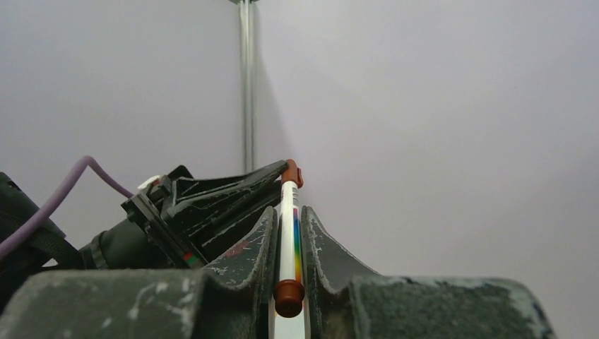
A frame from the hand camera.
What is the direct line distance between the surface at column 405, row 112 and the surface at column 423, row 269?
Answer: about 13.7 inches
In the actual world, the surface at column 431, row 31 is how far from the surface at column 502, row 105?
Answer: about 8.7 inches
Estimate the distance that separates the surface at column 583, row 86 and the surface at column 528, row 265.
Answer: about 12.9 inches
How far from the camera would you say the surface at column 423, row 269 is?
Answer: about 25.9 inches
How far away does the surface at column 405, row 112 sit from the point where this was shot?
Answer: about 27.2 inches
